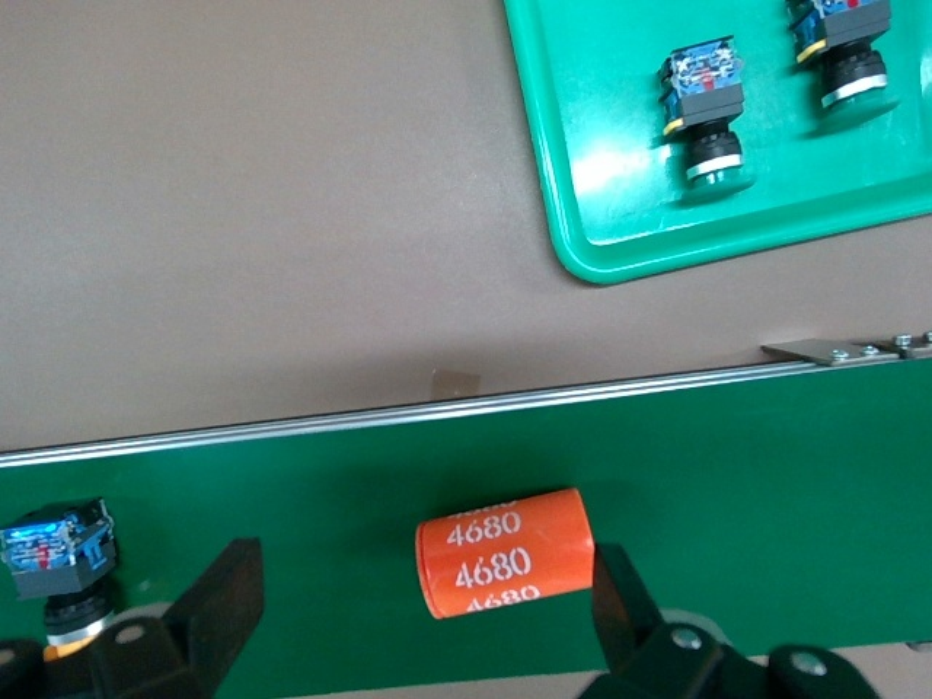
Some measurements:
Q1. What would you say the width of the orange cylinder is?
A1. Approx. 44 millimeters

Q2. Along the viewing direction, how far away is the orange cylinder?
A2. Approx. 252 millimeters

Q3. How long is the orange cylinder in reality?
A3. Approx. 79 millimeters

